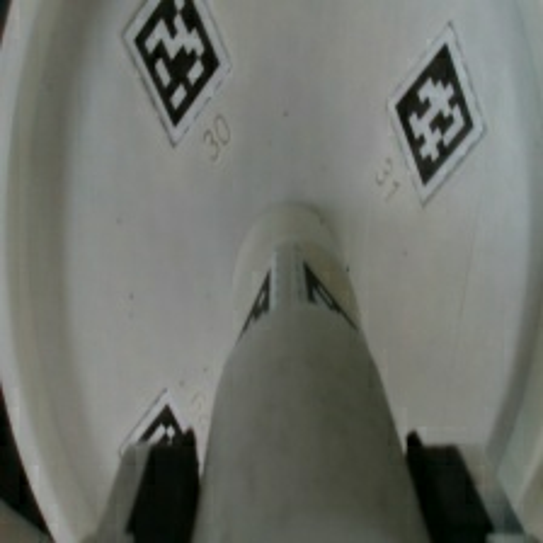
Q: camera to the spot at 139,406 distance pls
A) 8.0 cm
B) 14.9 cm
C) 27.8 cm
D) 4.3 cm
A: B)
Q: Need depth of the spot at 330,124 from the camera.
A) 13.2 cm
B) 18.7 cm
A: A)
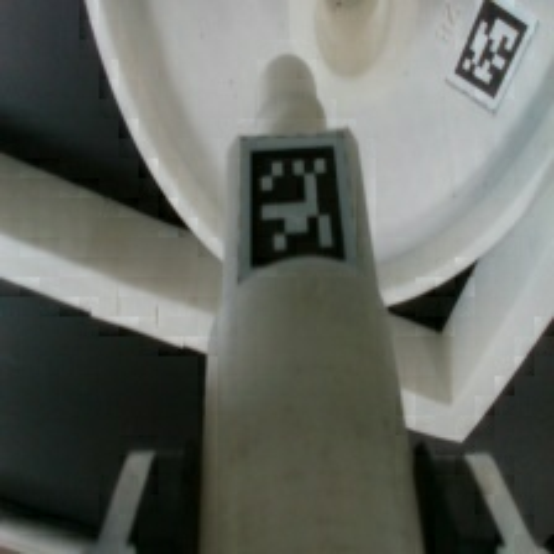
Q: camera to the spot at 312,38 distance pls
A) 6.5 cm
B) 13.4 cm
A: B)
Q: Need depth of the spot at 453,154 from the camera.
A) 11.4 cm
B) 18.0 cm
A: B)
